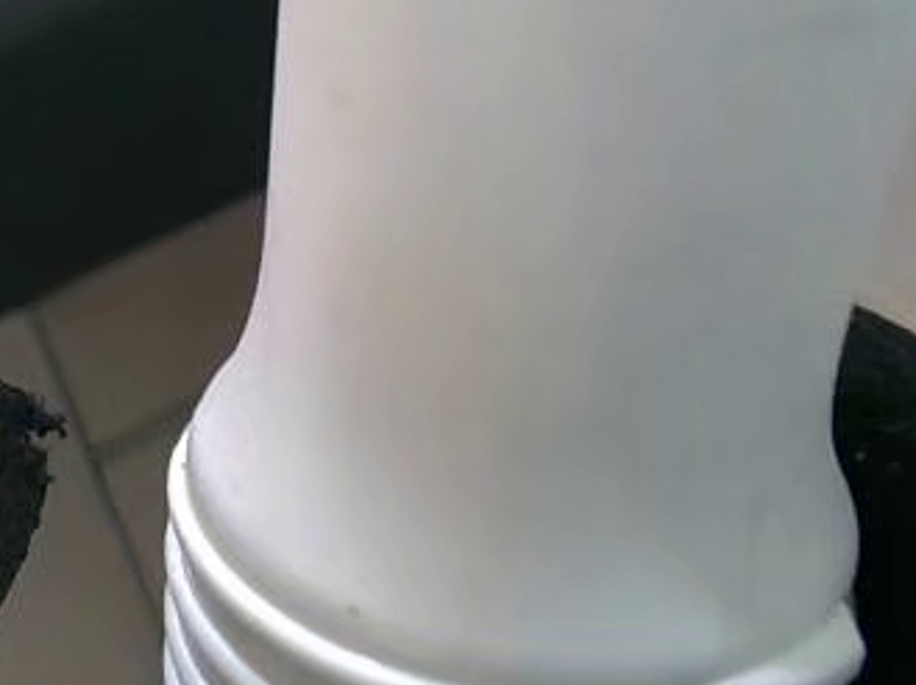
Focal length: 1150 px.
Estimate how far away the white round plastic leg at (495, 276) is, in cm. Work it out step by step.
Actual size ~ 3.3 cm
Edge pixels: (269, 239), (840, 333)
Apparent size = sqrt((840 - 269)**2 + (333 - 239)**2) = 579 px
Distance = focal length * actual size / apparent size = 1150 * 3.3 / 579 = 6.6 cm
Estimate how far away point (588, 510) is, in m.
0.062
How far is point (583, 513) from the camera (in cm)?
6.2
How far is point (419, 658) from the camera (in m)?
0.064
